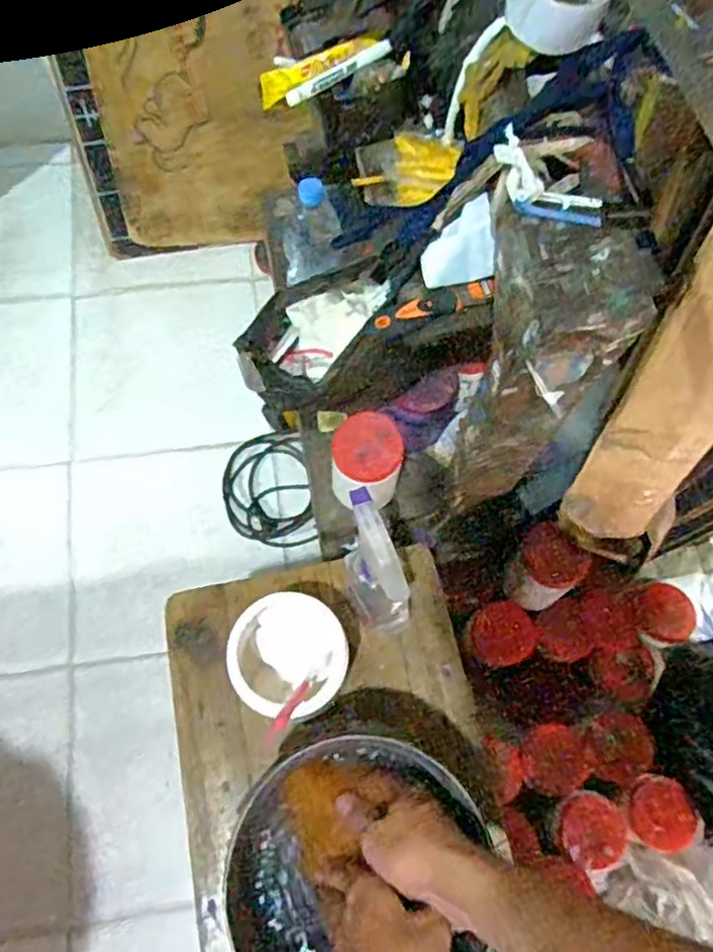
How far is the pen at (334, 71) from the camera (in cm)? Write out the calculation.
Edge pixels: (286, 103), (390, 44)
Real size across the line of sight ≈ 12.7 cm
Apparent size = √((390 − 286)² + (103 − 44)²) = 120 px
Focal length ≈ 680 px
Distance = focal length × real size / apparent size = 680 × 12.7 / 120 = 72.0 cm
